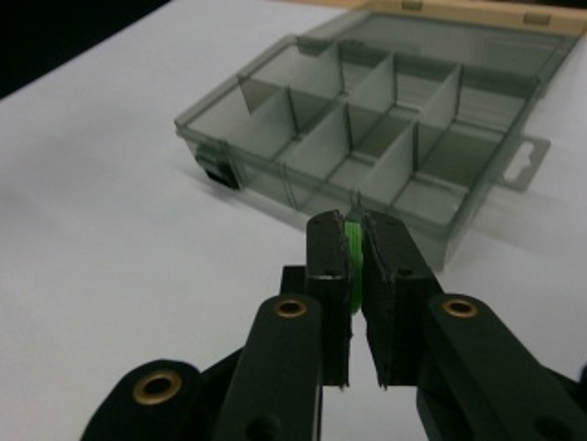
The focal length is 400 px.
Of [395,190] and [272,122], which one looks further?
[272,122]

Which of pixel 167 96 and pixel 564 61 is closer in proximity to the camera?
pixel 564 61

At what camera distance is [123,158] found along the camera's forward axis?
0.331 metres

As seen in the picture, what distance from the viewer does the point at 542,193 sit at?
0.219m

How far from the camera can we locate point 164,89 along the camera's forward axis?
398 millimetres

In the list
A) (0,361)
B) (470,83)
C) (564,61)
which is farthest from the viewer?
(564,61)

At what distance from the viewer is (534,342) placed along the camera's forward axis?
169 mm

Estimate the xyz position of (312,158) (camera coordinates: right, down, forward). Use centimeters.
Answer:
(1.2, -3.7, 24.1)

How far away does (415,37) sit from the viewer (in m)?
0.354

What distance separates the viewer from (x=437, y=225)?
17.2 cm

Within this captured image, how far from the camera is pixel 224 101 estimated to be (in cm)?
29.0

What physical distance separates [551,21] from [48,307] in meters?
0.426

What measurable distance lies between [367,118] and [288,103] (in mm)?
63

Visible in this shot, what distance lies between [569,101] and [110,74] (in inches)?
17.12

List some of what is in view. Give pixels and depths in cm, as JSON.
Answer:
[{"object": "box", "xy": [369, 118], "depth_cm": 24.1}]

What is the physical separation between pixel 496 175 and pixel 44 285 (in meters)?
0.270

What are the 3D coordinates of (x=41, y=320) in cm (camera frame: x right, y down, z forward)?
(-14.5, 5.8, 23.9)

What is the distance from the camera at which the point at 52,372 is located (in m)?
0.214
